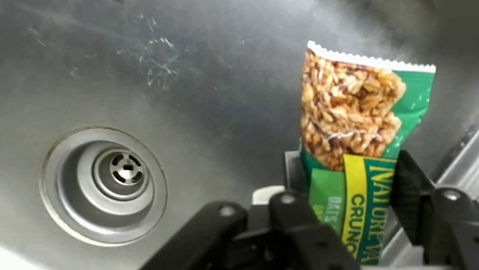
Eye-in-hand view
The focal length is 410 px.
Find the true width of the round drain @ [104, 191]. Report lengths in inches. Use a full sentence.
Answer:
Edge to edge, the round drain @ [104, 191] spans 5 in.
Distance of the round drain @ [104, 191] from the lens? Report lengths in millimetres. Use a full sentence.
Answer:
The camera is separated from the round drain @ [104, 191] by 408 mm.
